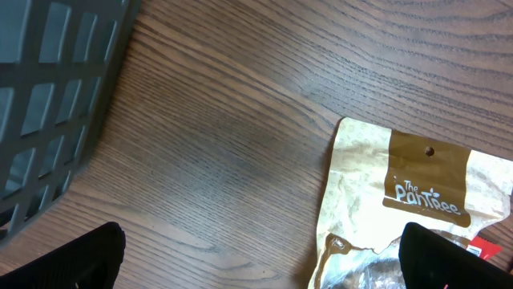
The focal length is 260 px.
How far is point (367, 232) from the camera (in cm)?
21.3
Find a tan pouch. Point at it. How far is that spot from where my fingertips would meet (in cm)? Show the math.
Where the fingertips would meet: at (255, 237), depth ≈ 9.5 cm
Tan pouch: at (406, 177), depth ≈ 20.6 cm
Ahead = object depth − fingertip depth = 20.6 − 9.5 = 11.1 cm
Right of the fingertips ≈ 11.9 cm
Down from the fingertips ≈ -0.8 cm
Total distance = √(ahead² + right² + down²) = √(11.1² + 11.9² + (-0.8)²) = 16.3 cm
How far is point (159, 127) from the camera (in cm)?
22.5
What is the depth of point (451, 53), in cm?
19.7
